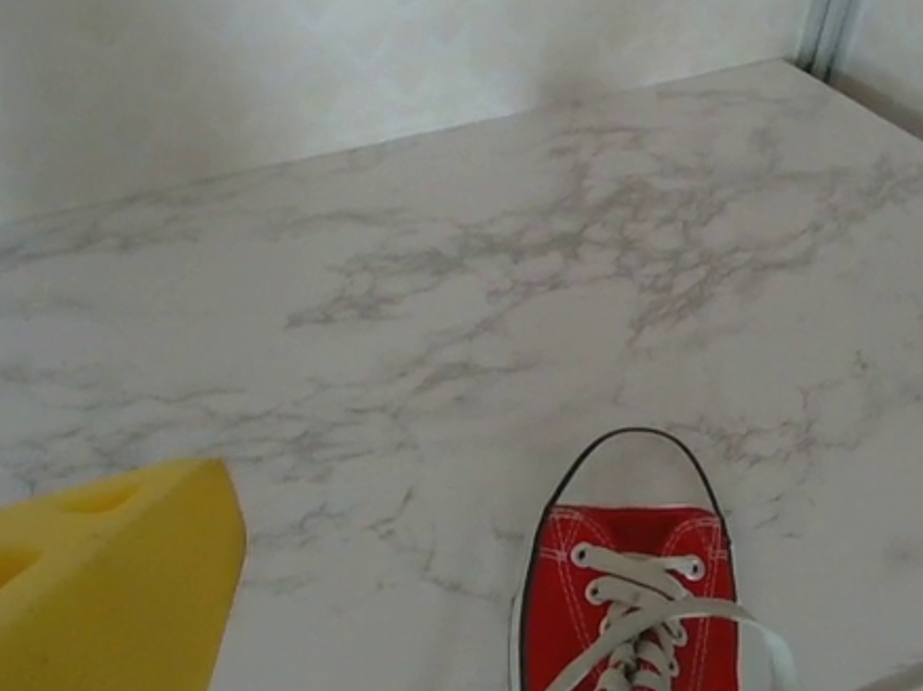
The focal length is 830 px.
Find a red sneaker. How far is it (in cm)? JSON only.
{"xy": [620, 670], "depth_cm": 26.8}
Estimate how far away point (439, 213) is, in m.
0.57
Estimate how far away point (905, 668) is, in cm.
33.9
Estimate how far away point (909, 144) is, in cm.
72.4
